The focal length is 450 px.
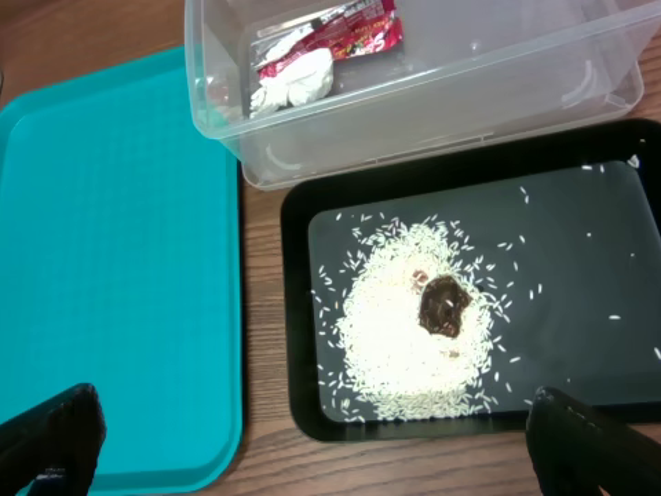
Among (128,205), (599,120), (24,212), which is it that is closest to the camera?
(599,120)

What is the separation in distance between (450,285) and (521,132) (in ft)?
0.449

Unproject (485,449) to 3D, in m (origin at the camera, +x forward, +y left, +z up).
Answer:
(0.297, -0.102, -0.133)

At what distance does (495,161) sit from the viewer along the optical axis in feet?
1.091

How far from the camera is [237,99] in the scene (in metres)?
0.387

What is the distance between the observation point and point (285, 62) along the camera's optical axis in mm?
393

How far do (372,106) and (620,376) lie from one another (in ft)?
0.772

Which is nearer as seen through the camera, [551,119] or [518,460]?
[518,460]

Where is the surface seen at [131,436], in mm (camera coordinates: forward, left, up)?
(355, 162, -153)

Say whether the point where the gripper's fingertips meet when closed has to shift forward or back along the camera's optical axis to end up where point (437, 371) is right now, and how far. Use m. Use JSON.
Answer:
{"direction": "forward", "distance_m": 0.219}

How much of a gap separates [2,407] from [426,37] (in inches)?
19.96

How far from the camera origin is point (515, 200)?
0.340m

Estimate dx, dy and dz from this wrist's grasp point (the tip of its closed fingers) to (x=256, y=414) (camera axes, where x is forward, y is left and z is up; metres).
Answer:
(0.245, 0.053, -0.092)

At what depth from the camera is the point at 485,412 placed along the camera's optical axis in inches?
11.88

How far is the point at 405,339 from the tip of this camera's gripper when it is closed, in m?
0.240

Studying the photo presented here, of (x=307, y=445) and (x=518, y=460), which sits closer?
(x=518, y=460)

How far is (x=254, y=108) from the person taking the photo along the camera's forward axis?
389 millimetres

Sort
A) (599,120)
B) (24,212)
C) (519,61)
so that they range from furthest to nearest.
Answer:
(24,212) → (599,120) → (519,61)

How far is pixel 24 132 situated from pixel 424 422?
0.521 meters

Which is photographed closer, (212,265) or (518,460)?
(518,460)

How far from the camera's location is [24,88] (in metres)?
0.523

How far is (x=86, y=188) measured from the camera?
44.7cm

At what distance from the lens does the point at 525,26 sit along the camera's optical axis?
0.382m

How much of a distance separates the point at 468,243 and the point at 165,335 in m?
0.258

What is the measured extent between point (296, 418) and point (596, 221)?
25.0 cm

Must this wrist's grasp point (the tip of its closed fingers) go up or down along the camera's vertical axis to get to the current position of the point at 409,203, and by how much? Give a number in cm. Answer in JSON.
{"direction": "up", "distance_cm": 7.0}

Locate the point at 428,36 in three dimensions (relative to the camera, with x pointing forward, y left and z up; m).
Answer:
(0.400, -0.087, 0.188)
